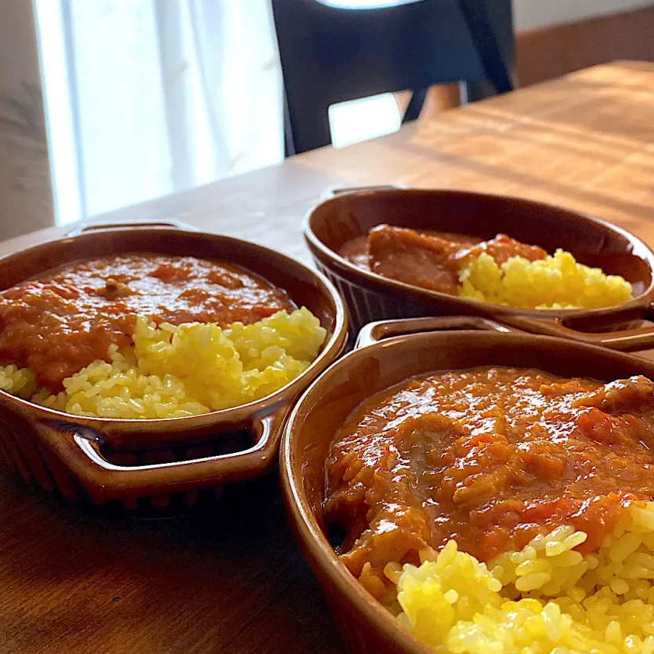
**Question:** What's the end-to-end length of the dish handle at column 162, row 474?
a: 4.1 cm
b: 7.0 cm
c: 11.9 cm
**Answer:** b

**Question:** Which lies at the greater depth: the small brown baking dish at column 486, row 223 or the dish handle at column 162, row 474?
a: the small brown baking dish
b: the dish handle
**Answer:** a

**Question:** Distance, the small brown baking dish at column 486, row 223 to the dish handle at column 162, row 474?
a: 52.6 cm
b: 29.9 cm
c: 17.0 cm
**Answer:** b

